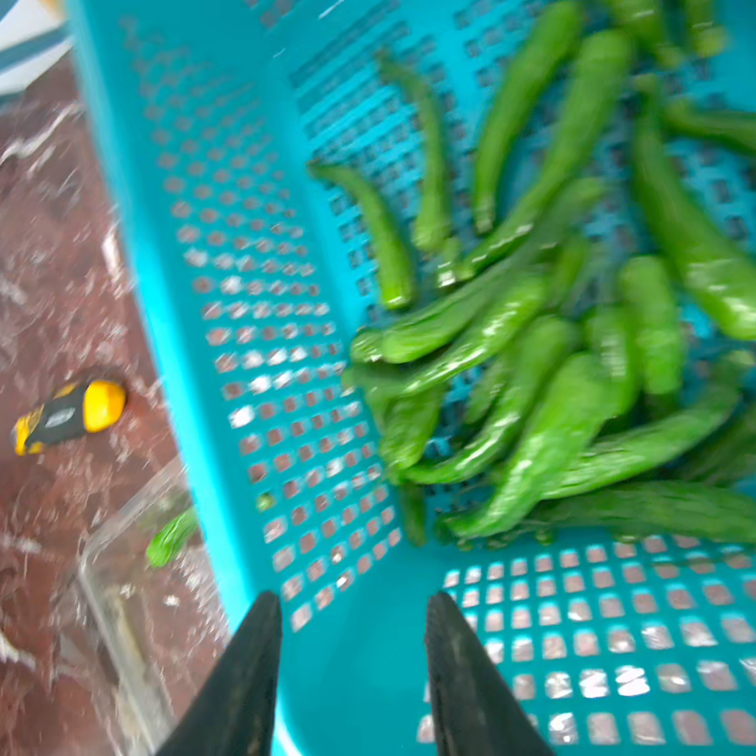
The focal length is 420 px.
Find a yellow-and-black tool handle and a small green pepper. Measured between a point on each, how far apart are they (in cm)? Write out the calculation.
Yellow-and-black tool handle: pixel (85, 405), depth ≈ 31.5 cm
Small green pepper: pixel (392, 256), depth ≈ 21.2 cm
Difference in the image plane ≈ 23.1 cm
Depth difference = 31.5 - 21.2 = 10.3 cm
Straight-line distance = √(difference in the image plane² + depth difference²) = √(23.1² + 10.3²) = 25.3 cm
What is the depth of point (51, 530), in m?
0.375
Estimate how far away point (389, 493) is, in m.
0.222
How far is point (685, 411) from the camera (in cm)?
15.5
